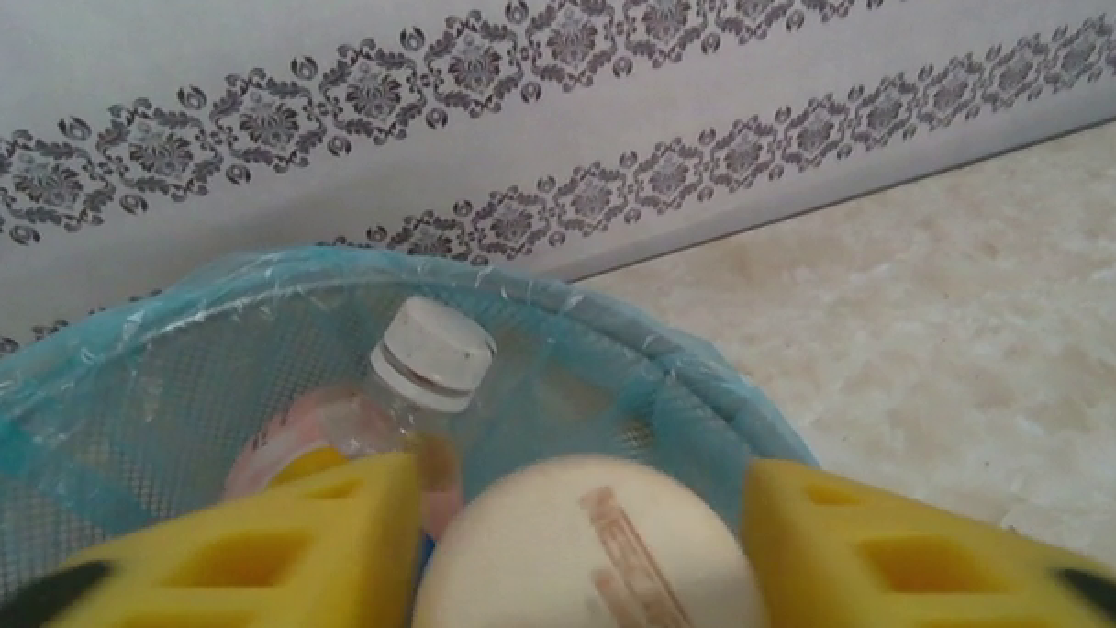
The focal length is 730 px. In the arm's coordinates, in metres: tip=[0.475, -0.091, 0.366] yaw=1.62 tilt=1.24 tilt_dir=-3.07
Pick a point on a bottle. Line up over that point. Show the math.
Bottle: at (588, 573)
Where the gripper would land: (581, 493)
Gap right in the picture ≈ 0.002 m
Gap up in the picture ≈ -0.015 m
Picture right, in the arm's axes = (cos(yaw), sin(yaw)) = (cos(1.62), sin(1.62)) = (-0.049, 0.999)
Picture up, in the arm's axes = (-sin(yaw), cos(yaw)) = (-0.999, -0.049)
Move = gap right × picture right + gap up × picture up = 0.002 × (-0.049, 0.999) + (-0.015) × (-0.999, -0.049) = (0.015, 0.003) m
Target = tip + move = (0.475, -0.091) + (0.015, 0.003) = (0.490, -0.088) m
Length of the move = √(0.015² + 0.003²) = 0.015 m
Lined up already (within 0.02 m)? 0.015 < 0.02, so yes
